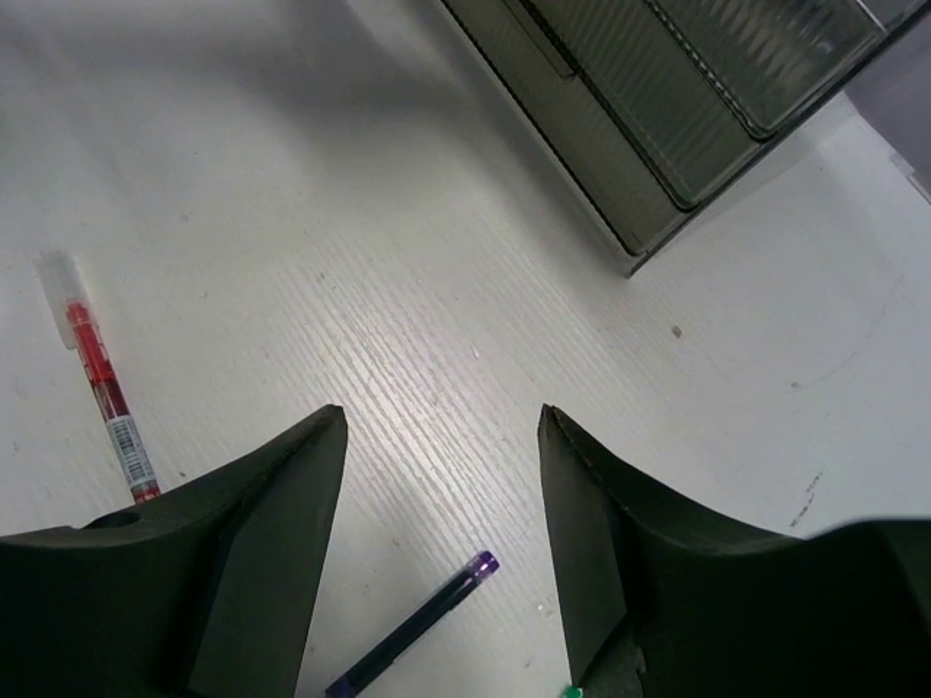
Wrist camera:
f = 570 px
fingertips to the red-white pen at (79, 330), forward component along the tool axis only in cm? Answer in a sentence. Ignoring sideways offset, the red-white pen at (79, 330) is ahead of the fingertips along the tool axis by 7.9 cm.
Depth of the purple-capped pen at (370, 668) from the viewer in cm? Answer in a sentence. From the viewpoint of this photo, the purple-capped pen at (370, 668) is 22.8 cm away.
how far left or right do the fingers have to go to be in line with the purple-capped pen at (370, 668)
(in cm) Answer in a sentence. Seen from the wrist camera, the purple-capped pen at (370, 668) is offset from the fingertips by 3.2 cm left.
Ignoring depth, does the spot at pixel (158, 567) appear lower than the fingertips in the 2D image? Yes.
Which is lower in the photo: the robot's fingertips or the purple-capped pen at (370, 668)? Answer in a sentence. The purple-capped pen at (370, 668) is lower in the photo.
